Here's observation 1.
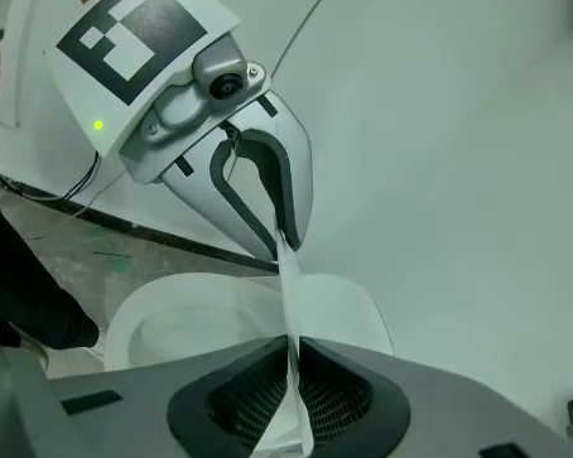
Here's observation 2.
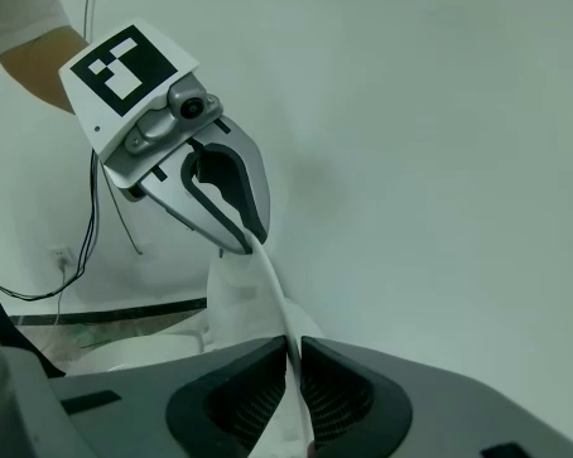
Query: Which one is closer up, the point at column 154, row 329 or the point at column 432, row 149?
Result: Of the point at column 154, row 329 and the point at column 432, row 149, the lower depth value goes to the point at column 432, row 149.
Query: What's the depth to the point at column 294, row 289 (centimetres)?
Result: In camera coordinates, the point at column 294, row 289 has a depth of 79.4 centimetres.
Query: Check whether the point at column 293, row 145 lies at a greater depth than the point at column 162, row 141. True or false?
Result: true
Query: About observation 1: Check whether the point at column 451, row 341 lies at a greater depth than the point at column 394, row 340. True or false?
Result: false
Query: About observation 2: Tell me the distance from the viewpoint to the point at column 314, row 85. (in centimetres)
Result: The point at column 314, row 85 lies at roughly 55.8 centimetres from the camera.
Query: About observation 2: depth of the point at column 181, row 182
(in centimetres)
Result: The point at column 181, row 182 has a depth from the camera of 12.9 centimetres.
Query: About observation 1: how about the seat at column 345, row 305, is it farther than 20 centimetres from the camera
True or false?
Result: true
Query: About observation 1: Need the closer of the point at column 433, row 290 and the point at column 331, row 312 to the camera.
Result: Comparing the point at column 433, row 290 with the point at column 331, row 312, the nearer to the camera is the point at column 331, row 312.
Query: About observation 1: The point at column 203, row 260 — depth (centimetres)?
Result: Measured from the camera, the point at column 203, row 260 is 88.8 centimetres away.
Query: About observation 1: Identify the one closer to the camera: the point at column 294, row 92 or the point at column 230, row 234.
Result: For the point at column 294, row 92 versus the point at column 230, row 234, closer to the camera is the point at column 230, row 234.
